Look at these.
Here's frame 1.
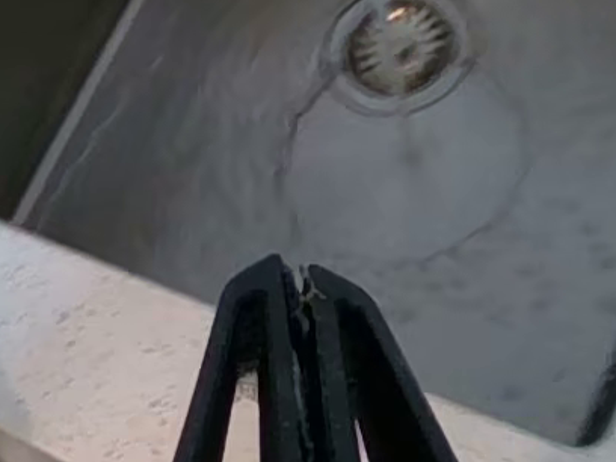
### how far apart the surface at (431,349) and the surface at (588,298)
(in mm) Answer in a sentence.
The straight-line distance between the surface at (431,349) and the surface at (588,298) is 108 mm.

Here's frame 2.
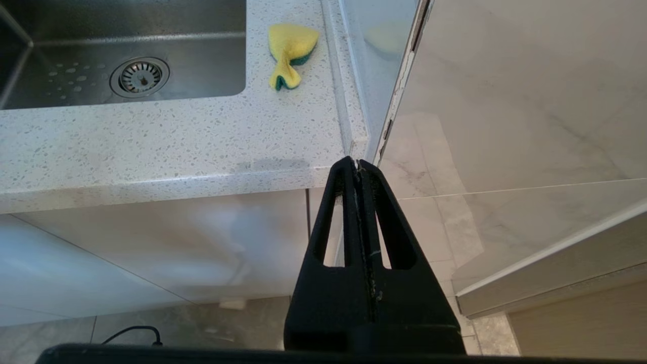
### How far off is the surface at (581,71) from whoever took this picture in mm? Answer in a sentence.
The distance from the camera to the surface at (581,71) is 220 mm.

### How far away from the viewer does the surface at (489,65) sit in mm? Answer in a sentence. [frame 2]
The surface at (489,65) appears at a camera distance of 209 mm.

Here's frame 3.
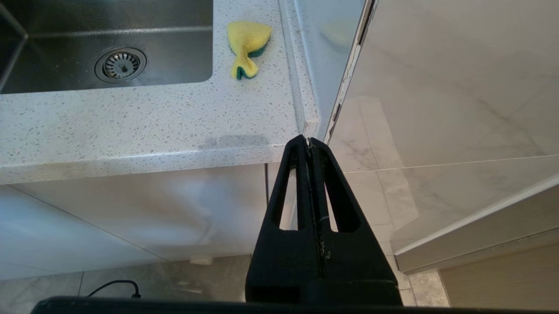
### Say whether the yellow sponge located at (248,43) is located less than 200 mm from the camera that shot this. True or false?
false

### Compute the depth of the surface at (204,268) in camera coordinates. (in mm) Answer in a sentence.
In camera coordinates, the surface at (204,268) has a depth of 1084 mm.

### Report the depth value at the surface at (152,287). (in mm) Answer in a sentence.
The surface at (152,287) is at a depth of 1060 mm.

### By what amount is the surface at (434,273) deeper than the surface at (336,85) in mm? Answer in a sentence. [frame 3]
The additional distance from the camera to the surface at (434,273), beyond the surface at (336,85), is 823 mm.

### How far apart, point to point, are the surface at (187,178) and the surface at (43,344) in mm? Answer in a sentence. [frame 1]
The real-world distance between the surface at (187,178) and the surface at (43,344) is approximately 313 mm.

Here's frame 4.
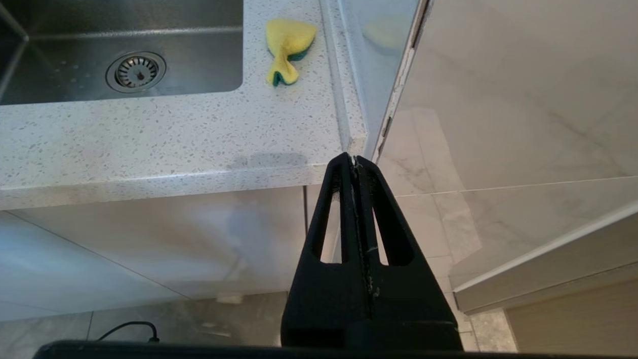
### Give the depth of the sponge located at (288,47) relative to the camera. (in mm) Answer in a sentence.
The sponge located at (288,47) sits 357 mm from the camera.

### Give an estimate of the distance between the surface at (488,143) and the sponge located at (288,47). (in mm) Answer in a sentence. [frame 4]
A straight line from the surface at (488,143) to the sponge located at (288,47) would be 227 mm long.

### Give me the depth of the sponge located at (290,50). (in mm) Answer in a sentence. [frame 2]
In camera coordinates, the sponge located at (290,50) has a depth of 361 mm.

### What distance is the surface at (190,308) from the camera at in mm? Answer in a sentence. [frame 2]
Looking through the camera, the surface at (190,308) is about 1082 mm away.

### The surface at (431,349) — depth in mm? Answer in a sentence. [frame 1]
Judging by eye, the surface at (431,349) is 679 mm from the camera.

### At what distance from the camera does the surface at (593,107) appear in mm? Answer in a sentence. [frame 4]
The camera is separated from the surface at (593,107) by 255 mm.

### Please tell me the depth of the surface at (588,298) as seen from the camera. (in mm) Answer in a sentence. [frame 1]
The surface at (588,298) lies at roughly 669 mm from the camera.

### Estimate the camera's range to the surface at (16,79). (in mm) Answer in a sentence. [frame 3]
The distance from the camera to the surface at (16,79) is 622 mm.

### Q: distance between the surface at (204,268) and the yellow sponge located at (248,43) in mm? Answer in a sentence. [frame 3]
A straight line from the surface at (204,268) to the yellow sponge located at (248,43) would be 963 mm long.

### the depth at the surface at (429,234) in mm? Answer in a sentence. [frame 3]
The camera sees the surface at (429,234) at a depth of 794 mm.

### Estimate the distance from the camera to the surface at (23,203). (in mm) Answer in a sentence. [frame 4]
The photo places the surface at (23,203) at a depth of 296 mm.

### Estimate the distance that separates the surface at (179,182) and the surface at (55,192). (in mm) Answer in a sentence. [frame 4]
The segment joining the surface at (179,182) and the surface at (55,192) has a length of 107 mm.

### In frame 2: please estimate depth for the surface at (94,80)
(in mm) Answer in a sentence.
The camera is separated from the surface at (94,80) by 647 mm.

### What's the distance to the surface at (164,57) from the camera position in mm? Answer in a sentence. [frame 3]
Measured from the camera, the surface at (164,57) is 662 mm away.

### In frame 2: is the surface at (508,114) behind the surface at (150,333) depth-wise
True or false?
false

